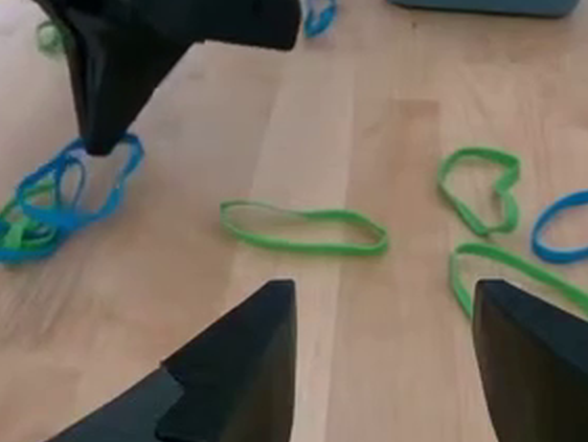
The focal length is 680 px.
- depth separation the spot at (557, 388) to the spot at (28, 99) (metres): 0.323
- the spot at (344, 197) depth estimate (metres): 0.327
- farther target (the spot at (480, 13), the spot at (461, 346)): spot at (480, 13)
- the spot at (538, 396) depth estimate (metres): 0.082
